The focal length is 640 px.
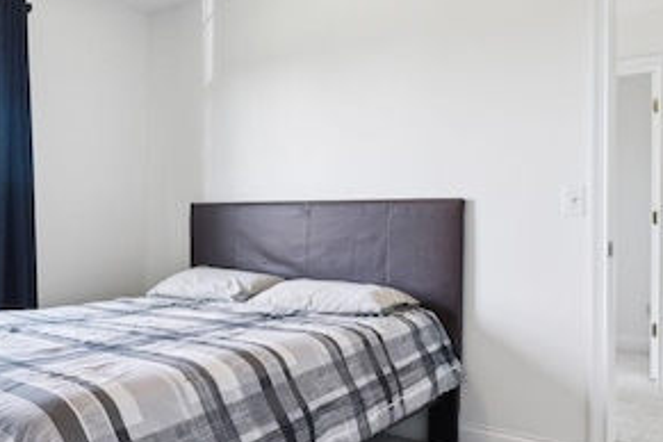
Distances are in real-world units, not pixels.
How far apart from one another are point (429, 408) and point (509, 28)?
5.82 feet

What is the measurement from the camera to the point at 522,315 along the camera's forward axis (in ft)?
9.57

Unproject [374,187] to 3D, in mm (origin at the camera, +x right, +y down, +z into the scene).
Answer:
(204, -167, 3311)

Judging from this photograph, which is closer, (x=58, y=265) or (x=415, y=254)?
(x=415, y=254)

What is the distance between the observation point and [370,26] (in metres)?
3.36

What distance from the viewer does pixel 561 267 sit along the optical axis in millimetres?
2836

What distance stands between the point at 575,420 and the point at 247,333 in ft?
4.92

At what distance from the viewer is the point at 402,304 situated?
2.92 meters

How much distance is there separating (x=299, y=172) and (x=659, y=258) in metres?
2.50

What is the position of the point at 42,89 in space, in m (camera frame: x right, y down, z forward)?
(-1.71, -0.77, 3.59)

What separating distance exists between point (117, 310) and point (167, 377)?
1.32 m

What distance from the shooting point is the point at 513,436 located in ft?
9.56

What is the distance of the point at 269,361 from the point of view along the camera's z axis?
193 centimetres

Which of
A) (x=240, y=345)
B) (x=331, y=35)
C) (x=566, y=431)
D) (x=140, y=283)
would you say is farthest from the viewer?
(x=140, y=283)

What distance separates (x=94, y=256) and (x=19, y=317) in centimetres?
143

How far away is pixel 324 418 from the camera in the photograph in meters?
2.06

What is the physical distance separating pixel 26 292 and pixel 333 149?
6.02ft

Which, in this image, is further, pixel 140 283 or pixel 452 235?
pixel 140 283

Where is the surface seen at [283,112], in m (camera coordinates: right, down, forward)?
(-0.29, -0.62, 3.64)

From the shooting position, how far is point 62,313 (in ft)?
8.62

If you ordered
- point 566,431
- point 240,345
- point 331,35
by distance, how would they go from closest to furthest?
1. point 240,345
2. point 566,431
3. point 331,35

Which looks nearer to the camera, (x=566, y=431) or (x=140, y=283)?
(x=566, y=431)

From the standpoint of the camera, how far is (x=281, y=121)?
365 cm
